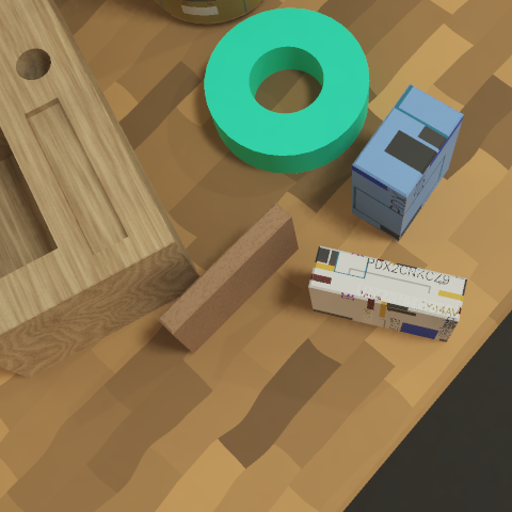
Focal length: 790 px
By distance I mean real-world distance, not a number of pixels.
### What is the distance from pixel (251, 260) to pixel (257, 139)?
around 6.1 cm

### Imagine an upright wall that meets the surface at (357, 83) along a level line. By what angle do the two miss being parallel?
around 90°

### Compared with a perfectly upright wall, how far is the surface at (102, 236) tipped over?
around 90°

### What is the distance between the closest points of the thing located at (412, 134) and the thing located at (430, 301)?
around 2.1 cm

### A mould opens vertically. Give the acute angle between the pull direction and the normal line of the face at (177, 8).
around 90°

